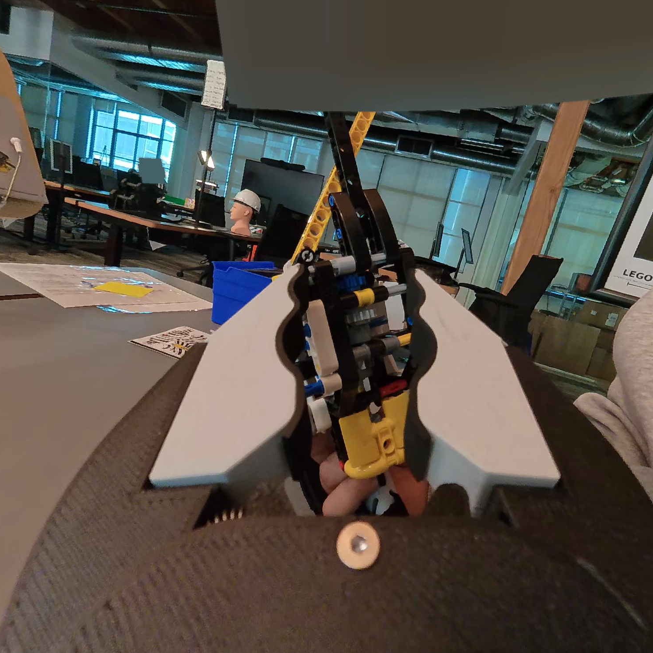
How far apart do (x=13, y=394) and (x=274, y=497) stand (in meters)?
0.369

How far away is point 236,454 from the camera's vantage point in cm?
7.0

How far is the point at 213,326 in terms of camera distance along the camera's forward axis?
0.611m

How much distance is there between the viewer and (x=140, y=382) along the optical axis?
0.392m

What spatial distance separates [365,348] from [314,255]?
0.155ft

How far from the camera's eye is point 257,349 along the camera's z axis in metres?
0.094

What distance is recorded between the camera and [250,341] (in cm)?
9.7

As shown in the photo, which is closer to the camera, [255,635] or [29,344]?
[255,635]

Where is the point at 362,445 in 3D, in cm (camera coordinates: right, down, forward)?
(1.9, 5.6, 17.4)

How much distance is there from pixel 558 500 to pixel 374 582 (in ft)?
0.112

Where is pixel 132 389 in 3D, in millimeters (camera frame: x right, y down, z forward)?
(-185, 58, 375)

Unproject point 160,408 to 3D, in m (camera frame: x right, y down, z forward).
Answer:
(-0.034, 0.017, 0.081)

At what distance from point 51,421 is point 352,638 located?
34.1 centimetres

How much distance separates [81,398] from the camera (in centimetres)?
34.7

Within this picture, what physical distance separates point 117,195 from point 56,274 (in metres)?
2.059

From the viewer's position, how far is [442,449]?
6.8 cm

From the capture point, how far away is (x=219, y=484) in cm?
6.6

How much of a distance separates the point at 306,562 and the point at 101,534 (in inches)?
1.31

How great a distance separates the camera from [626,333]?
8.59 inches
